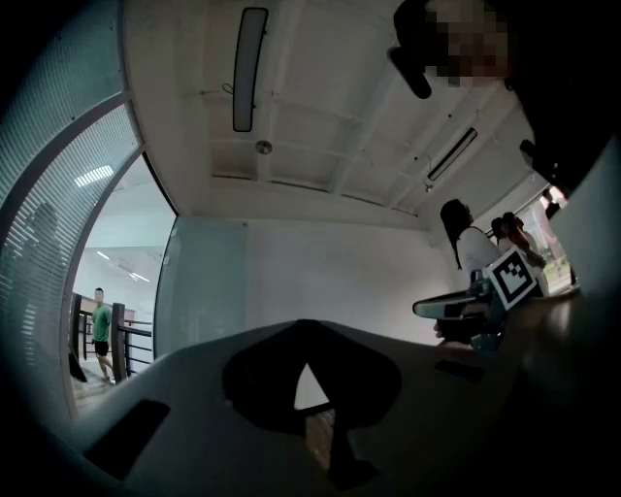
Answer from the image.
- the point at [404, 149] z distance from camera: 211 cm
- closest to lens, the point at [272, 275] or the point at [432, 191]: the point at [272, 275]
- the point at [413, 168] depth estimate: 235 cm
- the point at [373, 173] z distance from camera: 266 cm
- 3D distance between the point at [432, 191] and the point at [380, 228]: 205 cm
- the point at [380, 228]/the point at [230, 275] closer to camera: the point at [230, 275]
